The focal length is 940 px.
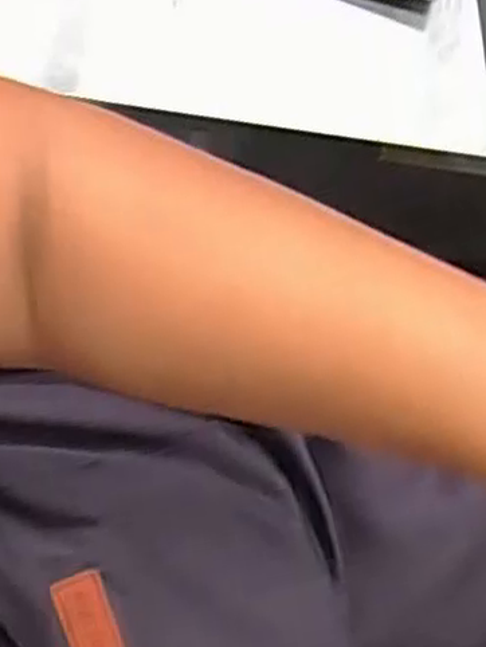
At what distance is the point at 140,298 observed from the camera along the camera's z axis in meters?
0.257

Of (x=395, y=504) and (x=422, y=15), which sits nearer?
(x=395, y=504)

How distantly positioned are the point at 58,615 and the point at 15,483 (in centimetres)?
6.3

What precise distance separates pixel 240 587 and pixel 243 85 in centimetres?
46.0

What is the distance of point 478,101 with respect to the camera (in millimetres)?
683

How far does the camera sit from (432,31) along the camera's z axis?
26.60 inches

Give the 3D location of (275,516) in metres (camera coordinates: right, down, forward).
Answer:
(0.014, 0.084, 0.412)

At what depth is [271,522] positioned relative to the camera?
0.408 m

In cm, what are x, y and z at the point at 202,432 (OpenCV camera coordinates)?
(-1.8, 4.9, 41.9)

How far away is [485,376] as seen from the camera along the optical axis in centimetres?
24.0

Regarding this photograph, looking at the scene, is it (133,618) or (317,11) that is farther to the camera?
(317,11)

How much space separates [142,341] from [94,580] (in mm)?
139

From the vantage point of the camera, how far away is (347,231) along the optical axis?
0.881 ft

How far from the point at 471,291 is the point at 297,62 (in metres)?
0.489

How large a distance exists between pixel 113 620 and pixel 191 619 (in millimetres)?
33

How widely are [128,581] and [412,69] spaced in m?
0.452

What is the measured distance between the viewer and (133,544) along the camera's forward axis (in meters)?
0.376

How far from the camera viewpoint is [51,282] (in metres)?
0.259

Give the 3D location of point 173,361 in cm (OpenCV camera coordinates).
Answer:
(-2.0, 1.1, 26.8)

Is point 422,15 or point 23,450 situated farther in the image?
point 422,15

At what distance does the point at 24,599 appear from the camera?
0.353 metres

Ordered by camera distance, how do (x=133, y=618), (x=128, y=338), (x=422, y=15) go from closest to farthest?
(x=128, y=338) → (x=133, y=618) → (x=422, y=15)

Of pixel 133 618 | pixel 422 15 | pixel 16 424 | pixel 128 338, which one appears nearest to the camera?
pixel 128 338
